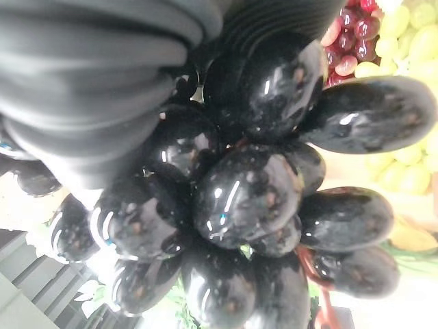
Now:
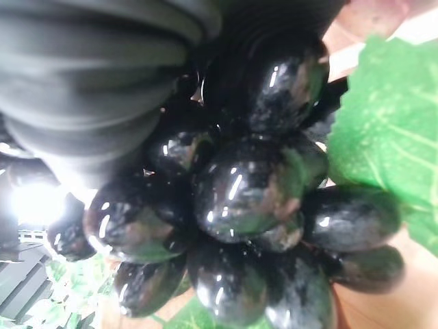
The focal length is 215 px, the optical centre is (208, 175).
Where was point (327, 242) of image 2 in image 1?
on the gripper
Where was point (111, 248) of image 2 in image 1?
on the gripper
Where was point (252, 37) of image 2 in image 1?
on the gripper
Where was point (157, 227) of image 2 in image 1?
moved
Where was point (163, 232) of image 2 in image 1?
moved
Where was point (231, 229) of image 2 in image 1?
moved
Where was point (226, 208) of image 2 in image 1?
moved
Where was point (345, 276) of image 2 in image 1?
on the gripper
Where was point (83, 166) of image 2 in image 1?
on the gripper
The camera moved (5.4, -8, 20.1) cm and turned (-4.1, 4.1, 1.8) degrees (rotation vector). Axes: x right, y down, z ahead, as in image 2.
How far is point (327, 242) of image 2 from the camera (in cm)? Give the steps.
In image 1: it moves with the camera, so can't triangulate
Estimated depth ≈ 7.4 cm
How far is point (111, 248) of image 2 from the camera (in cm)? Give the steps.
In image 1: it moves with the camera, so can't triangulate
Estimated depth ≈ 6.4 cm
